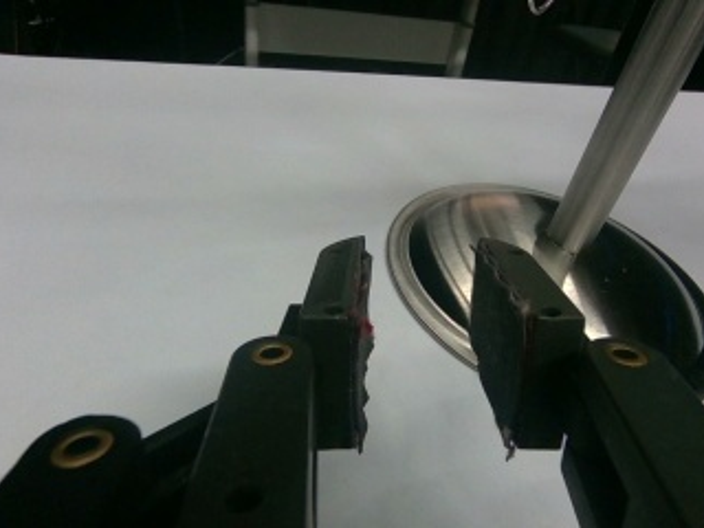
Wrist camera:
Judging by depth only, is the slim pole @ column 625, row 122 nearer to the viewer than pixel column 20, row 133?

yes

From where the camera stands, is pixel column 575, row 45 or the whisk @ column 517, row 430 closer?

not visible

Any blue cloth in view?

no

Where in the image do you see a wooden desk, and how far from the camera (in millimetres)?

no wooden desk in this image

